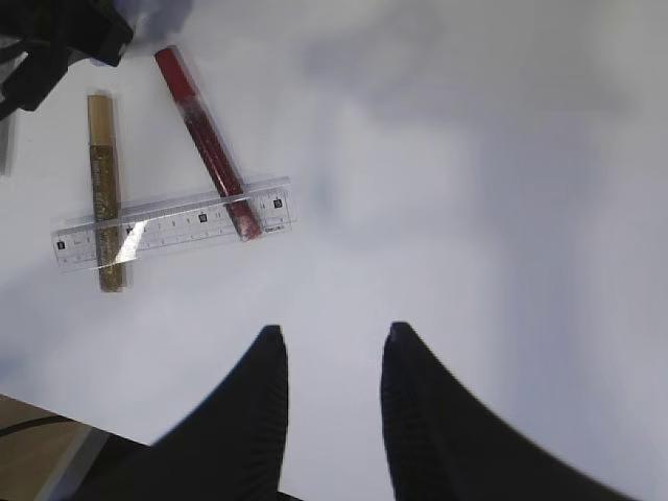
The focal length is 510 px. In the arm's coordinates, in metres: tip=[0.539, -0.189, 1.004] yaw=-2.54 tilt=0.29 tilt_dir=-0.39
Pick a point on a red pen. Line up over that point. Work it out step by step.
Red pen: at (189, 101)
Going straight down, the gripper lands at: (377, 210)
Gap right in the picture: about -0.120 m
Gap up in the picture: about 0.068 m
Picture right, in the arm's axes = (cos(yaw), sin(yaw)) = (cos(-2.54), sin(-2.54)) = (-0.824, -0.566)
Picture up, in the arm's axes = (-sin(yaw), cos(yaw)) = (0.566, -0.824)
Move = gap right * picture right + gap up * picture up = -0.120 * (-0.824, -0.566) + 0.068 * (0.566, -0.824) = (0.137, 0.012) m
Target = tip + move = (0.539, -0.189) + (0.137, 0.012) = (0.676, -0.177) m
Distance to move = sqrt(0.137^2 + 0.012^2) = 0.138 m
Lined up already (within 0.02 m)? 0.138 >= 0.02, so no
